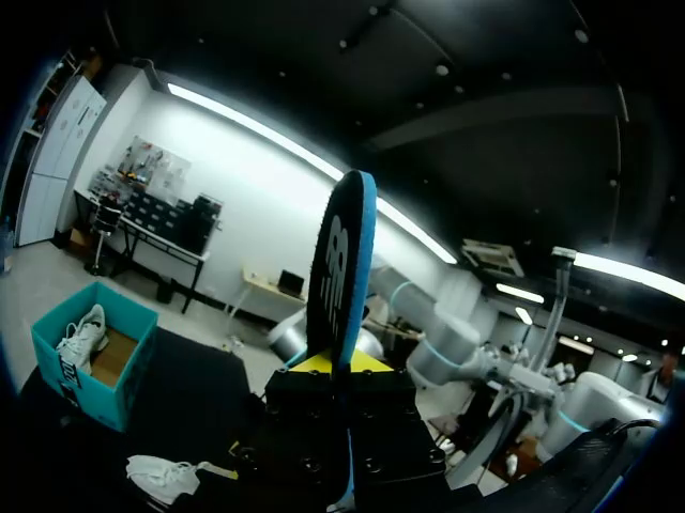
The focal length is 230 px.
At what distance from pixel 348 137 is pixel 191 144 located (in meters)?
2.25

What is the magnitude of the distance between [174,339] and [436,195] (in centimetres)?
411.4

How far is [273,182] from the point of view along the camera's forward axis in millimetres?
2894

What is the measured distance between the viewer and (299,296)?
284.8 centimetres

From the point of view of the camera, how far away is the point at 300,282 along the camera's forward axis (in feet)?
9.89

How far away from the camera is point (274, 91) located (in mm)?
2298

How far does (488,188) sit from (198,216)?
3.87 metres

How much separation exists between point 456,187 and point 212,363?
372.2 cm

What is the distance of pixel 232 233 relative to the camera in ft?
9.06

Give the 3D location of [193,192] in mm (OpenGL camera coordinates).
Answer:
(-1971, 913, -2397)

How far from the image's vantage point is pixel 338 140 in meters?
2.85

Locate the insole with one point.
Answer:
(339,279)

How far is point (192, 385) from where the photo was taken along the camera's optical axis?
0.52m

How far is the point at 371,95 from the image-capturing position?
2.09m

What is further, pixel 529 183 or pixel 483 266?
pixel 483 266

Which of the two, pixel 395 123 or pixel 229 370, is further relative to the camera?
pixel 395 123

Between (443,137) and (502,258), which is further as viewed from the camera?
(502,258)

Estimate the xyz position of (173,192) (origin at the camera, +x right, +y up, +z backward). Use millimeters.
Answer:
(-2071, 851, -2101)
